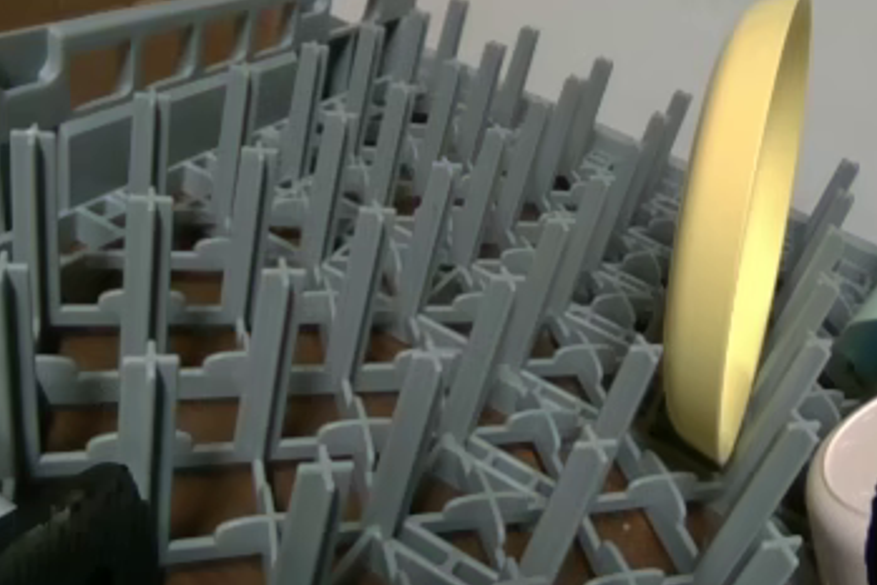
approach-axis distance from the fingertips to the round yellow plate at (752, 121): 16.3 centimeters
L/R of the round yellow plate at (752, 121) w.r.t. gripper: Right
